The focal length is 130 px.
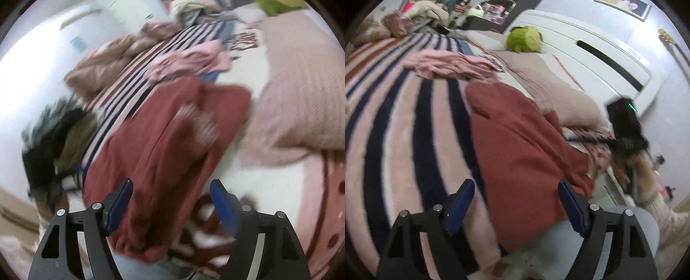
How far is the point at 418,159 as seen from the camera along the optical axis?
124 mm

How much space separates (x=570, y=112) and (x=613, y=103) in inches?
6.48

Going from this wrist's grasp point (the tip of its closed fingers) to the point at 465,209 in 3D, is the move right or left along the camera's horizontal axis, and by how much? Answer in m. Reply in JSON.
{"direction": "left", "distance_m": 0.041}

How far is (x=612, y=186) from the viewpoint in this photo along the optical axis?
1.363 ft

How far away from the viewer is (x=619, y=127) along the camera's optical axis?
20.6 centimetres

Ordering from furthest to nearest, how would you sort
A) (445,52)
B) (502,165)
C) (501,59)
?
(501,59) > (445,52) > (502,165)

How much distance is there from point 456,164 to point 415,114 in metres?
0.113

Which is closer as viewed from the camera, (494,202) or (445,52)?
(494,202)

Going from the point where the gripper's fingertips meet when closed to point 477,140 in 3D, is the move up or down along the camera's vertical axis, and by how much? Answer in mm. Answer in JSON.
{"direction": "up", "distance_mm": 41}

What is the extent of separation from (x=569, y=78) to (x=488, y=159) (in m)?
0.757

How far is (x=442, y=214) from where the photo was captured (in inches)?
2.57

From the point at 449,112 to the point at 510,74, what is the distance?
0.423m

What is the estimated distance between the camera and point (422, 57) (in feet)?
0.736

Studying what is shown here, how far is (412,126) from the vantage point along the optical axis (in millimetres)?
143

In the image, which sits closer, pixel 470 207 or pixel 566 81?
pixel 470 207

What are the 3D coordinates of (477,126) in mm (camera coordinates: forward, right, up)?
(187, -57, 28)

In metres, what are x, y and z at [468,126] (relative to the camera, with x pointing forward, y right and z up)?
(0.201, -0.078, 0.030)

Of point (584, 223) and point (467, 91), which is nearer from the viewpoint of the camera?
point (584, 223)

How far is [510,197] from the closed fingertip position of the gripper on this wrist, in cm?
2.3

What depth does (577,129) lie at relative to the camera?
0.434m

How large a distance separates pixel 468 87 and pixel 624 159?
1.165 feet

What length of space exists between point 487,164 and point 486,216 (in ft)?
0.201

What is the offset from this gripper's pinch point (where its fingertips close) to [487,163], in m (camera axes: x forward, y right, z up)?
(0.023, -0.035, 0.012)

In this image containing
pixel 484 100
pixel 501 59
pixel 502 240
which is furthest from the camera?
pixel 501 59

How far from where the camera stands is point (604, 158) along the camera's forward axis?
1.363ft

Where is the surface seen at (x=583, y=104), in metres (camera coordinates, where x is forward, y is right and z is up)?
(0.404, 0.233, 0.143)

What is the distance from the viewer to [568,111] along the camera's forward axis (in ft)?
1.189
